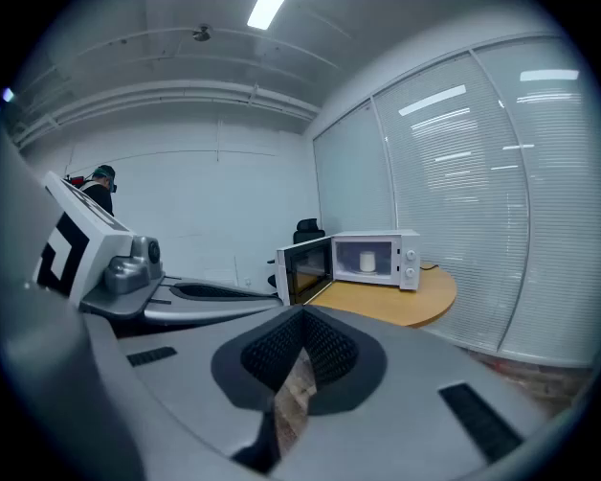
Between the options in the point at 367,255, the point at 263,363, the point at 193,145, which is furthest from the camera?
the point at 193,145

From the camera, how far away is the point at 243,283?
1890 mm

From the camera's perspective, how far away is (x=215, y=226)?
1.71m

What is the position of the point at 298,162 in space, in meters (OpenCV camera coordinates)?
(-0.043, -1.312, 2.253)

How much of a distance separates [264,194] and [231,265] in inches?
43.04

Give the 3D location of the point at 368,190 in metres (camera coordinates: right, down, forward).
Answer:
(0.729, -0.536, 1.407)

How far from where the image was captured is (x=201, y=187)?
1.60 m

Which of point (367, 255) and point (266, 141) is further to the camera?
point (266, 141)

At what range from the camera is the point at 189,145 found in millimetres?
1463

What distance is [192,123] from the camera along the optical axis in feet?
4.69

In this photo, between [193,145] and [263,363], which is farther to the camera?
[193,145]

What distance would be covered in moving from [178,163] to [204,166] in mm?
356

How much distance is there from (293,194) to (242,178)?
0.80 meters

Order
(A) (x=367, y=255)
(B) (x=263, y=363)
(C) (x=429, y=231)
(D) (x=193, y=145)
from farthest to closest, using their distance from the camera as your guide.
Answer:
(D) (x=193, y=145) > (C) (x=429, y=231) > (A) (x=367, y=255) > (B) (x=263, y=363)

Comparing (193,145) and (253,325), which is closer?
(253,325)

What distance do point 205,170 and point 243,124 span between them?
96.0 cm

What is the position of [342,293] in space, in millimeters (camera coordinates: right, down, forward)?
(197, 253, 650)

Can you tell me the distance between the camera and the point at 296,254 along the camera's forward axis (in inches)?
20.83

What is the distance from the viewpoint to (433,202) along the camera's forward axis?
2.917 feet

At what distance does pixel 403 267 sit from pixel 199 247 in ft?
6.65

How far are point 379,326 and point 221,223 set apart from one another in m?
2.00

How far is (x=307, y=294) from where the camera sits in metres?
0.59

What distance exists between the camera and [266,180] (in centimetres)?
201.5
